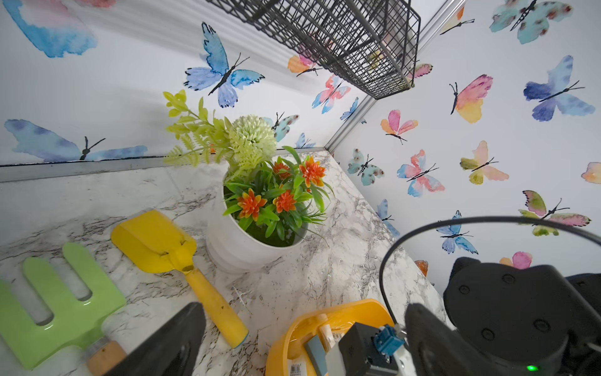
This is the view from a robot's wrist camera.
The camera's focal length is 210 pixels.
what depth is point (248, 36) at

32.2 centimetres

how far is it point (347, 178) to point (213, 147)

61.0 centimetres

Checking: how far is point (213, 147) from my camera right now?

25.3 centimetres

